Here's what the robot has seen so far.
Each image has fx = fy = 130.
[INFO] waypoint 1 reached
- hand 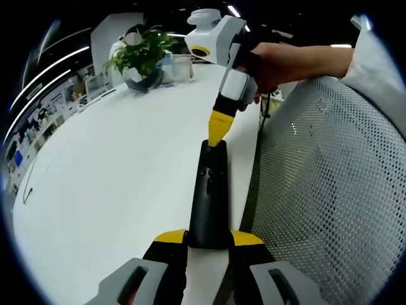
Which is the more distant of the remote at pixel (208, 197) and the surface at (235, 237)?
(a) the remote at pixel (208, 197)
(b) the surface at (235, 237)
a
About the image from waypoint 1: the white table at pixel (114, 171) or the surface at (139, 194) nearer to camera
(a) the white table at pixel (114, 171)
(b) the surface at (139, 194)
b
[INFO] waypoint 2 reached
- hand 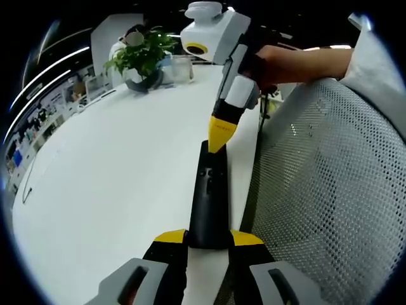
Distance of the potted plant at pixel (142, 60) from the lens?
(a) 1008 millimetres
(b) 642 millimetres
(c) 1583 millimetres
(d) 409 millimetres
d
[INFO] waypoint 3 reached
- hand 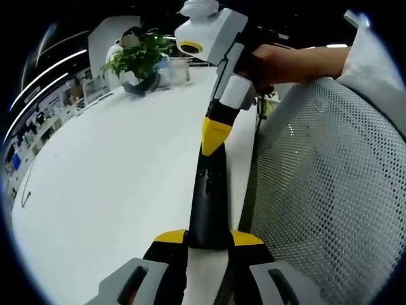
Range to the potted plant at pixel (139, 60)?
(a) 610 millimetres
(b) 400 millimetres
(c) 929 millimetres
b
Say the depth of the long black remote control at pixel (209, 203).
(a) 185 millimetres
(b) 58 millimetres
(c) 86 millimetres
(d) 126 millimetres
d
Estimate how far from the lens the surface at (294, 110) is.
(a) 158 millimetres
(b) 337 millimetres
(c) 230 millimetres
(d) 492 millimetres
a
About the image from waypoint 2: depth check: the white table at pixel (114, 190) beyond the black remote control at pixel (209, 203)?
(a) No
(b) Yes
b
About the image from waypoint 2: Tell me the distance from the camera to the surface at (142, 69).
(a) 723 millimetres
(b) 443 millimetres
b
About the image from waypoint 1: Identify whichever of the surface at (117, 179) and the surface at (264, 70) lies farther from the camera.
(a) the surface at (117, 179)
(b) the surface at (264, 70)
a
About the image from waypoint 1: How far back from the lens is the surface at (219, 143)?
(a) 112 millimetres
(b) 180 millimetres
b
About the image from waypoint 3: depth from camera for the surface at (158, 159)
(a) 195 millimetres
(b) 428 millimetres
a
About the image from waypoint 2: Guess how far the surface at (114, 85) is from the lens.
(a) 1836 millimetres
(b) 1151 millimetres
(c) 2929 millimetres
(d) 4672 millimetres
a
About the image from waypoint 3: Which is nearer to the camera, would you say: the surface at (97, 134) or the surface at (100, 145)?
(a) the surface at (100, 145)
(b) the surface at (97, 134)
a
